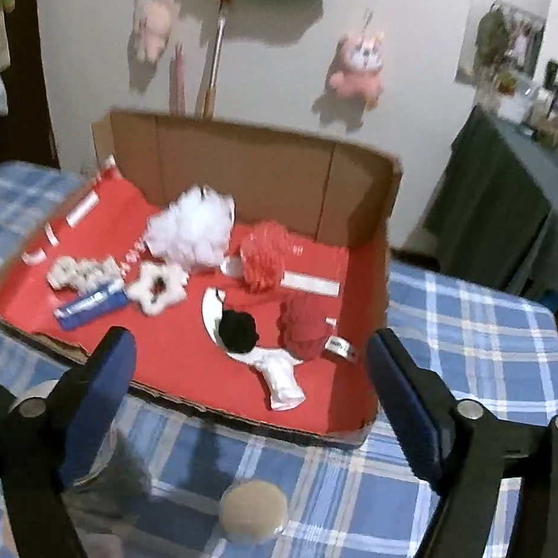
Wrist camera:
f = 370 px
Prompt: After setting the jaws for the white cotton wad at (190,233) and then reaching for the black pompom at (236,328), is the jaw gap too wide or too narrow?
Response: too wide

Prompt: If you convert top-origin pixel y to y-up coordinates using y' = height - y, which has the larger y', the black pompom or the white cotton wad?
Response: the white cotton wad

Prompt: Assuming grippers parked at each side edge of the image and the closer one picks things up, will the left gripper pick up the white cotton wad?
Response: yes

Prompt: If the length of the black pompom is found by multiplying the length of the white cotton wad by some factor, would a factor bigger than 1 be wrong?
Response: yes

